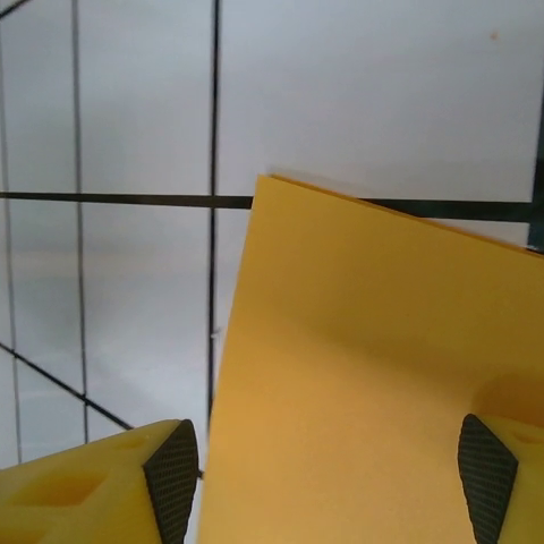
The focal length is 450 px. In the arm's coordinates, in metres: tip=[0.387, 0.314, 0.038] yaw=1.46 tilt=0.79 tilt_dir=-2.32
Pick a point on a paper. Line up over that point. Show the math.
Paper: at (409, 375)
Where the gripper would land: (385, 412)
Gap right in the picture ≈ 0.007 m
Gap up in the picture ≈ 0.011 m
Picture right, in the arm's axes = (cos(yaw), sin(yaw)) = (cos(1.46), sin(1.46)) = (0.111, 0.994)
Picture up, in the arm's axes = (-sin(yaw), cos(yaw)) = (-0.994, 0.111)
Move = gap right × picture right + gap up × picture up = 0.007 × (0.111, 0.994) + 0.011 × (-0.994, 0.111) = (-0.010, 0.008) m
Goal = tip + move = (0.387, 0.314) + (-0.010, 0.008) = (0.377, 0.322) m
Length of the move = √((-0.010)² + 0.008²) = 0.013 m
Already lined up (within 0.02 m)? 0.013 < 0.02, so yes
